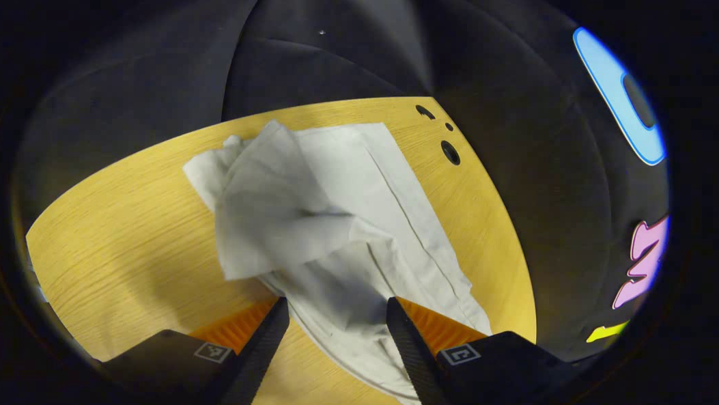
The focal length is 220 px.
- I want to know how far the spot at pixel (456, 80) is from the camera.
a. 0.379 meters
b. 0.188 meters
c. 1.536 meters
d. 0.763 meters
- a.
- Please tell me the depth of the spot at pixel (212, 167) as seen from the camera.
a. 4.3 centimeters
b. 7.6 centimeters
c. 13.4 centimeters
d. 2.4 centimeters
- c.
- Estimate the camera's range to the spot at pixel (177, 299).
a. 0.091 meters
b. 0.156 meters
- a.
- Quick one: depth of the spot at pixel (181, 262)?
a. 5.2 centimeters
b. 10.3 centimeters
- b.
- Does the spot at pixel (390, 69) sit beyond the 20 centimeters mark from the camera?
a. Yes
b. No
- a.
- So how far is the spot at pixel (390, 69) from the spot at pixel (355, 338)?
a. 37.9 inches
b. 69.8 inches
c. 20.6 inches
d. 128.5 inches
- c.
